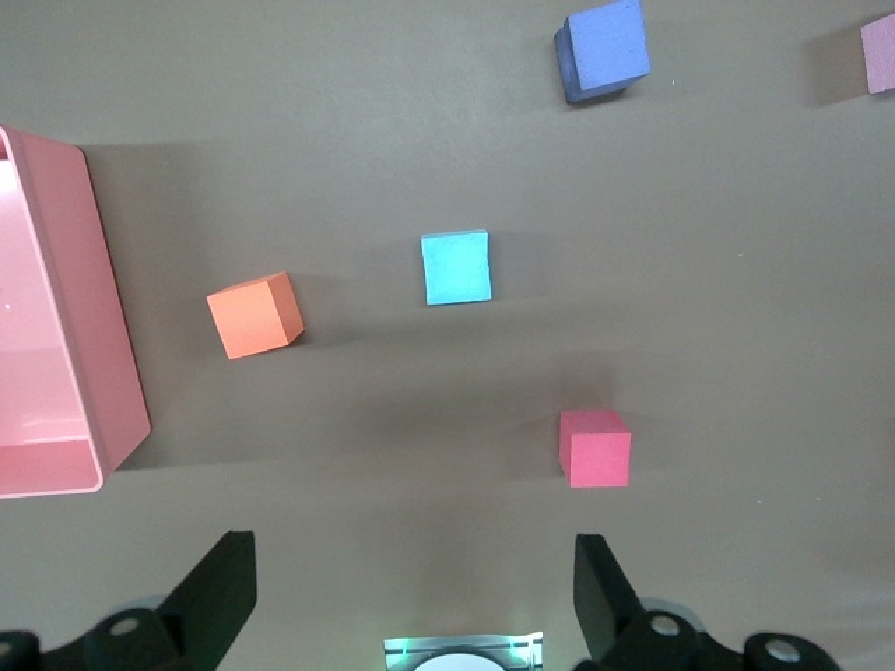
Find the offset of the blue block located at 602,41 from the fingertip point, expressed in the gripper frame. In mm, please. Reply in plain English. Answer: That's 131 millimetres to the right, 281 millimetres up and 298 millimetres forward.
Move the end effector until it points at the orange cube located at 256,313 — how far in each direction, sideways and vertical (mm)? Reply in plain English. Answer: About 168 millimetres to the left and 58 millimetres up.
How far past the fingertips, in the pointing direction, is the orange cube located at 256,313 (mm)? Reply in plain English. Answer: Approx. 334 millimetres.
